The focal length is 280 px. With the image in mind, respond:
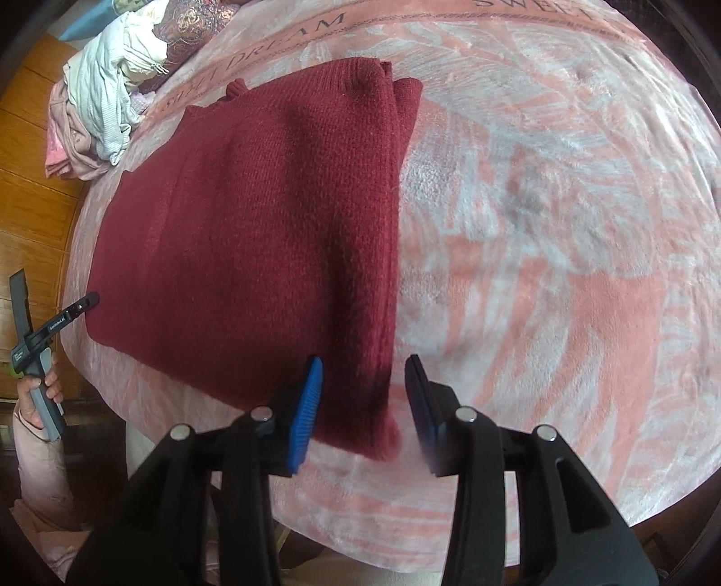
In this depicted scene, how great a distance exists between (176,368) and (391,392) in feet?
0.568

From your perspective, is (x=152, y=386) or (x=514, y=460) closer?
(x=514, y=460)

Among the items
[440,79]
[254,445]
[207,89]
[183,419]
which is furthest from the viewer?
[207,89]

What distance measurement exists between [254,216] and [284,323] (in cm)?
6.9

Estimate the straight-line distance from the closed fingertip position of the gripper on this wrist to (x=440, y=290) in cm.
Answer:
5.8

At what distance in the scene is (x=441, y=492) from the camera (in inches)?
4.48

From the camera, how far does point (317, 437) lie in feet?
0.442

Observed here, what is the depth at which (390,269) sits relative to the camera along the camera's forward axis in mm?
127

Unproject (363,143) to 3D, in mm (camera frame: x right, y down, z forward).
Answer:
(0, -84, 136)

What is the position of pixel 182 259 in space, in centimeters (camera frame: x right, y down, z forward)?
(-14.1, -2.8, 18.1)

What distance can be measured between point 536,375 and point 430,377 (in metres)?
0.057

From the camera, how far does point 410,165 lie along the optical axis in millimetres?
160

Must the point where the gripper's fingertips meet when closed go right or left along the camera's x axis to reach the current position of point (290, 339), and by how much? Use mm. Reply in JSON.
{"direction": "left", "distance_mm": 39}

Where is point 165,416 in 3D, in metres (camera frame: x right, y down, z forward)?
(-0.199, 0.122, 0.205)

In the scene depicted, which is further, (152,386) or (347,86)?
(152,386)

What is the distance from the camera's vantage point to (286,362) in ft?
0.462

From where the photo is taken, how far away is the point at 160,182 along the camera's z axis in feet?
0.743

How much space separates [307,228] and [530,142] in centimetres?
15.4

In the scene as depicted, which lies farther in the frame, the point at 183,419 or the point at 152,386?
the point at 152,386

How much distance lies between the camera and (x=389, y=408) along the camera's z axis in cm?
13.8

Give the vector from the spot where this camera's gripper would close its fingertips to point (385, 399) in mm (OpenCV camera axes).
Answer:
(9, 12, -6)

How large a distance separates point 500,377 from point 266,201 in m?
0.166

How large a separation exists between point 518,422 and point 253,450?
0.406 feet

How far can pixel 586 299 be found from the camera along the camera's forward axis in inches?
4.52

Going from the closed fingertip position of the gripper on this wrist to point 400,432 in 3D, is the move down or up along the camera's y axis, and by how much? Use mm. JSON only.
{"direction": "down", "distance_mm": 36}

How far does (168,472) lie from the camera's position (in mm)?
49

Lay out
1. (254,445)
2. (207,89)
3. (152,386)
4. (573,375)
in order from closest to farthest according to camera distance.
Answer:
1. (254,445)
2. (573,375)
3. (152,386)
4. (207,89)
